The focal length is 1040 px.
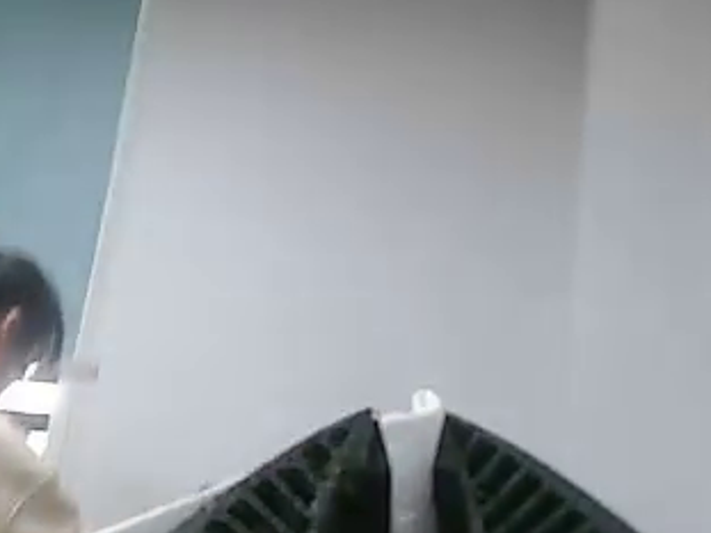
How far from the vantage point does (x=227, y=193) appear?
166.6 centimetres

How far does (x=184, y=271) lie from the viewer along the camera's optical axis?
5.391ft

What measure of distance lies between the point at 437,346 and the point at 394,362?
6.7 centimetres

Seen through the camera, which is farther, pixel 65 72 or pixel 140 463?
pixel 65 72

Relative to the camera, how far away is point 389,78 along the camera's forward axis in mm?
1657

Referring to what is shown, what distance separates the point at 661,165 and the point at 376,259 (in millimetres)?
463

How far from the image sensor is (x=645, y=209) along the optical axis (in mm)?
1293

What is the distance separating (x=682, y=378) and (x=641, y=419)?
0.071m

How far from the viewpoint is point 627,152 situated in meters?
1.322

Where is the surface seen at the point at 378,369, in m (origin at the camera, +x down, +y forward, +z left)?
(0.149, 1.506, -0.033)

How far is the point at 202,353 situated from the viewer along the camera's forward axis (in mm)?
1590

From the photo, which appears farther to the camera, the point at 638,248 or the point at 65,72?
the point at 65,72

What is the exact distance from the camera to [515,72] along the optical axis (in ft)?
5.266

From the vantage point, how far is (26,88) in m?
1.895

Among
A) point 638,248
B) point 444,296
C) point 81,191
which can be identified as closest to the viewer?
point 638,248

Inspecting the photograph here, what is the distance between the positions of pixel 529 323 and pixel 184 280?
53.9cm

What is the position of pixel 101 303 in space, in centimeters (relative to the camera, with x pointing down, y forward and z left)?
(5.6, 165.7, 38.7)

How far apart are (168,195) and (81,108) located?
28.7cm

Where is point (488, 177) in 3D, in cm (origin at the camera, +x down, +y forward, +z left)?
(-13.6, 156.3, -20.1)

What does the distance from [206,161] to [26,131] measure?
14.85 inches

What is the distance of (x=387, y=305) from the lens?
1538mm

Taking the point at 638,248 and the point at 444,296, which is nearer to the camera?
the point at 638,248

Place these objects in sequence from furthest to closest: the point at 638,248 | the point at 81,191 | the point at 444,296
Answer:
the point at 81,191, the point at 444,296, the point at 638,248
